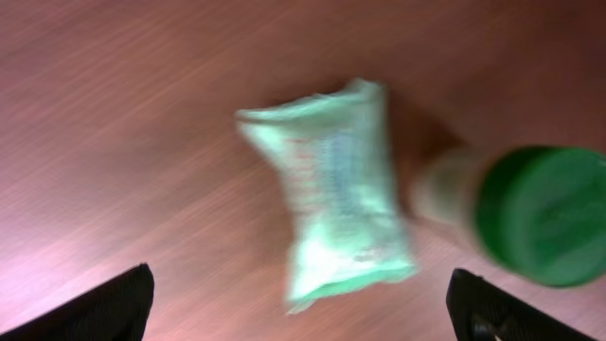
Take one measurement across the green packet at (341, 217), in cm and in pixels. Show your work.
True size ≈ 13.5 cm
Edge pixels: (309, 97), (360, 288)
Apparent size = √((360 - 309)² + (288 - 97)²) = 198 px
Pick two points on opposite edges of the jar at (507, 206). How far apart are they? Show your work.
True size ≈ 5.7 cm
Edge pixels: (507, 152), (507, 268)
Apparent size = 268 - 152 = 116 px
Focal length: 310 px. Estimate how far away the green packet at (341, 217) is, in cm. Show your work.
Depth = focal length · true size / apparent size = 310 · 13.5 / 198 = 21.1 cm
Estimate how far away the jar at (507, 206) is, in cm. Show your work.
Depth = focal length · true size / apparent size = 310 · 5.7 / 116 = 15.2 cm
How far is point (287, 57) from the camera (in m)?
0.201
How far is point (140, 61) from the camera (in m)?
0.191
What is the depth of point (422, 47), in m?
0.212
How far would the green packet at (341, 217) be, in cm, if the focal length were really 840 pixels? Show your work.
Depth = focal length · true size / apparent size = 840 · 13.5 / 198 = 57.3 cm
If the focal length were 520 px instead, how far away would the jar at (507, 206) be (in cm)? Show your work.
Depth = focal length · true size / apparent size = 520 · 5.7 / 116 = 25.6 cm
